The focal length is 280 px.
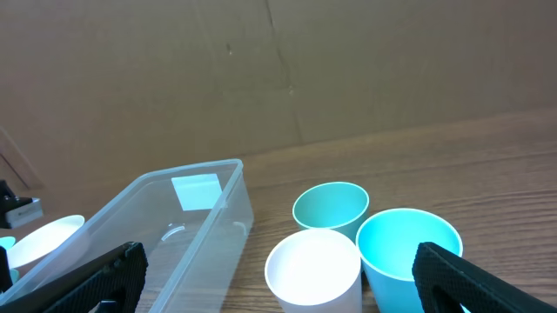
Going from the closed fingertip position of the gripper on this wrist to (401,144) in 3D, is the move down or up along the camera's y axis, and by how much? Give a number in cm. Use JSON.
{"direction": "up", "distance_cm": 5.5}

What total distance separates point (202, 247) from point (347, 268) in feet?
0.451

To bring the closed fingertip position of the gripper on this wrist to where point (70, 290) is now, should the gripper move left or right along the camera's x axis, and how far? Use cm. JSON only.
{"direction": "left", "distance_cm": 4.6}

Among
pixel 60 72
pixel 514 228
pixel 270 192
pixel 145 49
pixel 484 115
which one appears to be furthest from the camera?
pixel 60 72

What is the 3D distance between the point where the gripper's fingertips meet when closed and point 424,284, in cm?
4.8

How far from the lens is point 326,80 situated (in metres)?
0.569

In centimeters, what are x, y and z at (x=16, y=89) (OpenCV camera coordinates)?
(-66.1, -16.7, 71.4)

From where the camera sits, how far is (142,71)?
63.1 cm

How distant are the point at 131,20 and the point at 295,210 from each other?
21.63 inches

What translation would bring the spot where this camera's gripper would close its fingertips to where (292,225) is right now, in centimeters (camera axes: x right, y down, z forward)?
(2.4, 6.6, 31.0)

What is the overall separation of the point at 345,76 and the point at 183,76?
34.7cm

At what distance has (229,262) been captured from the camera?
337mm

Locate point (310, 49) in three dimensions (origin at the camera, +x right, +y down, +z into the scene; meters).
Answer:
(0.067, -0.207, 0.548)

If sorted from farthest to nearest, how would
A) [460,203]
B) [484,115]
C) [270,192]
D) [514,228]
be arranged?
[484,115] > [270,192] > [460,203] > [514,228]

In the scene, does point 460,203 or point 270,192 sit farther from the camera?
point 270,192

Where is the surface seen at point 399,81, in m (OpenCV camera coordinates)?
(0.240, -0.144, 0.545)

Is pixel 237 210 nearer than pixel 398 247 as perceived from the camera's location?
No

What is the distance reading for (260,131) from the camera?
0.647 meters

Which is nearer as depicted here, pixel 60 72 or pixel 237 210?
pixel 237 210

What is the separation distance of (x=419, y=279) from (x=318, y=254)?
155 mm

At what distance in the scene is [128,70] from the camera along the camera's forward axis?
2.087 feet

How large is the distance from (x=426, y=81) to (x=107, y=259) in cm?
59.3

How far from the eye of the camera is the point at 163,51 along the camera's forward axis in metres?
0.602

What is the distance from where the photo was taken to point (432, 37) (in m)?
0.502

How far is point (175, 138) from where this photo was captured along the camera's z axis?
2.284 feet

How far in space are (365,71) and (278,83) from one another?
0.173 metres

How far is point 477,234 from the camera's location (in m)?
0.308
